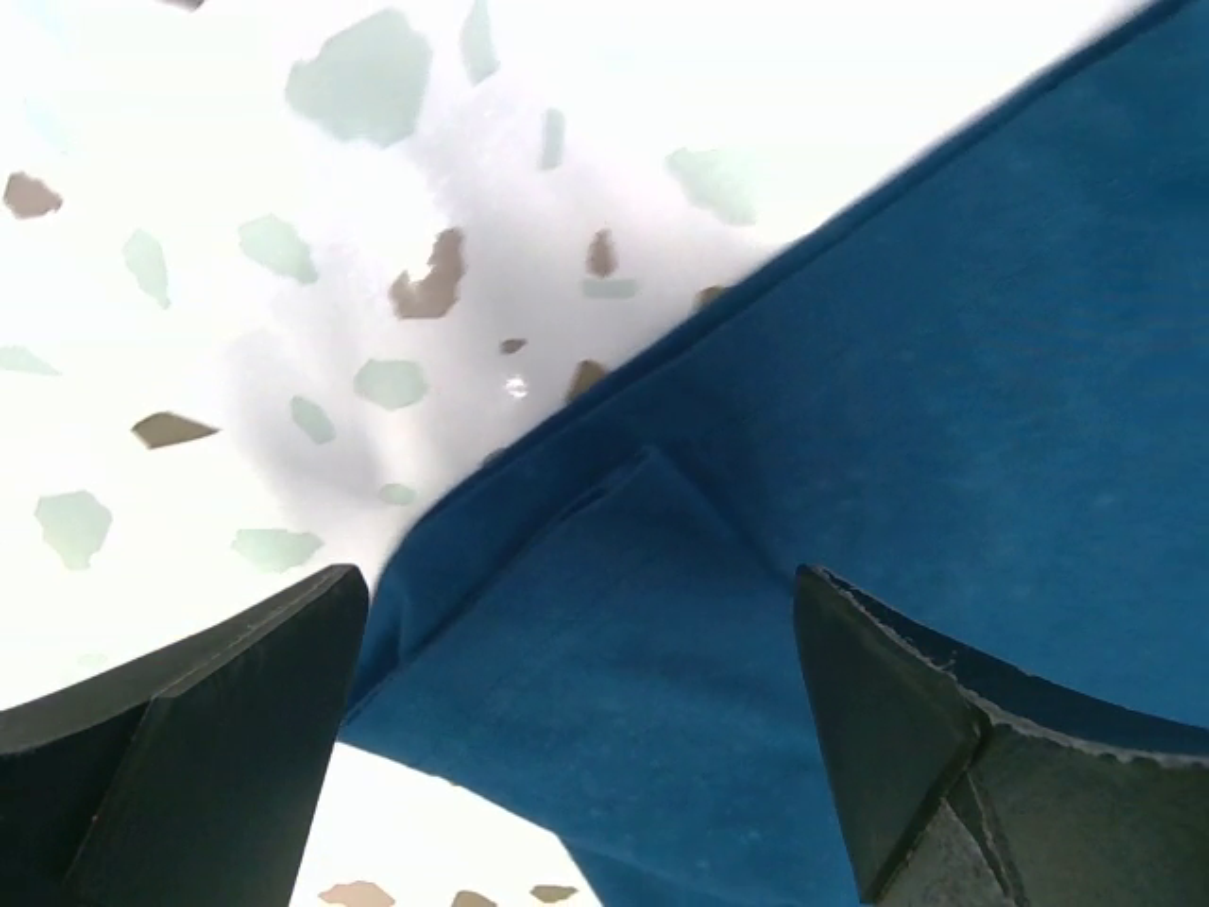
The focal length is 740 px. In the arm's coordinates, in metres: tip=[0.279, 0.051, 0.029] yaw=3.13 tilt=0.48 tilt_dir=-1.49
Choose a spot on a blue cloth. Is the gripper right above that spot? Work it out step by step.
Blue cloth: pixel (947, 405)
Spot straight below the gripper: (583, 538)
Offset right in the image ≈ 0.076 m
Offset up in the image ≈ 0.033 m
Image right, in the arm's axes = (cos(yaw), sin(yaw)) = (cos(3.13), sin(3.13)) = (-1.000, 0.012)
Image up, in the arm's axes = (-sin(yaw), cos(yaw)) = (-0.012, -1.000)
Move = offset right × image right + offset up × image up = 0.076 × (-1.000, 0.012) + 0.033 × (-0.012, -1.000) = (-0.076, -0.032) m
Target = tip + move = (0.279, 0.051) + (-0.076, -0.032) = (0.203, 0.019) m
Length of the move = √((-0.076)² + (-0.032)²) = 0.082 m
Lined up (within 0.02 m)? 0.082 ≥ 0.02, so no
